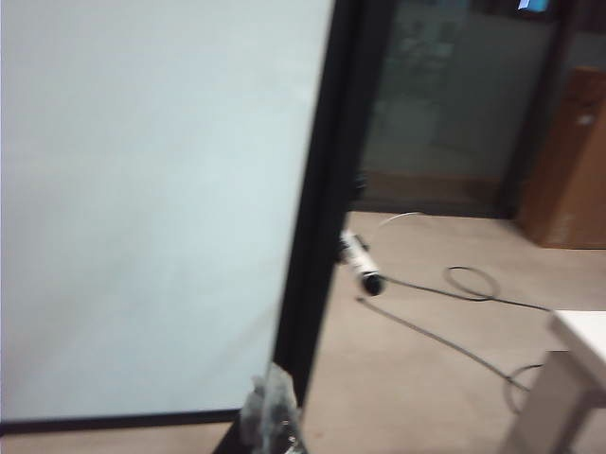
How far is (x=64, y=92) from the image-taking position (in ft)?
0.828

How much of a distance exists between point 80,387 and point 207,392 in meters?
0.099

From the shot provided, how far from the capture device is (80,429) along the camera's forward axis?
13.95 inches

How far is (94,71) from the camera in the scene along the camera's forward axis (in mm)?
250

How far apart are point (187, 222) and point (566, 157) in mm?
2526

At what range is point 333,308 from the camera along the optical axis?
5.526 feet

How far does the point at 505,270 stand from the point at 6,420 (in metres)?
2.251

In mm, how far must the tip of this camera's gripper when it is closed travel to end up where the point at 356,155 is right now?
214

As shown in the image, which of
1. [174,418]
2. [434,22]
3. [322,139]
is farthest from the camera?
[434,22]

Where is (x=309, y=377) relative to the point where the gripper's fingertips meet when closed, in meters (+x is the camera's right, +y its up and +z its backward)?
(0.010, -0.095, -0.278)

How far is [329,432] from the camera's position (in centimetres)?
114.9

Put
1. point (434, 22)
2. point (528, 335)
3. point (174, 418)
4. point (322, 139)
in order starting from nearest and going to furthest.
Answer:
point (322, 139) < point (174, 418) < point (528, 335) < point (434, 22)

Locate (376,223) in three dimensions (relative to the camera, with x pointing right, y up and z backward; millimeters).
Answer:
(399, 12, -2525)

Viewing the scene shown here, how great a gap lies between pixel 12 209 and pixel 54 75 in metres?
0.091

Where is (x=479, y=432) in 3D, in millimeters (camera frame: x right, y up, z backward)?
(485, -587, -1226)

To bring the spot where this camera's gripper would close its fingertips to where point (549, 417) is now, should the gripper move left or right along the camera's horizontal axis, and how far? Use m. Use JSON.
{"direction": "right", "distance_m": 0.275}

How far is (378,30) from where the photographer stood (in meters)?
0.253

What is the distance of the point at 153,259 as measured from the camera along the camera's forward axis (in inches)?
12.10

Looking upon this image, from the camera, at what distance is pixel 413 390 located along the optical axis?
1.342m

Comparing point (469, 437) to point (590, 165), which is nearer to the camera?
point (469, 437)

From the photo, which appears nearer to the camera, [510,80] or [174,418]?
[174,418]

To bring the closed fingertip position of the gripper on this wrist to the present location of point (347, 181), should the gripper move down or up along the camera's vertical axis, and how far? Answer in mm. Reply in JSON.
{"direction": "up", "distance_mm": 68}

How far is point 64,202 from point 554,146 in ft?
8.718

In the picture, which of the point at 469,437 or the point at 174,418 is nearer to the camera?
the point at 174,418

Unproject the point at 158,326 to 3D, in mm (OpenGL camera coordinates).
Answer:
(-115, -78, -331)

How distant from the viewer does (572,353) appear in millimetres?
449

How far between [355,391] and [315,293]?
1073 mm
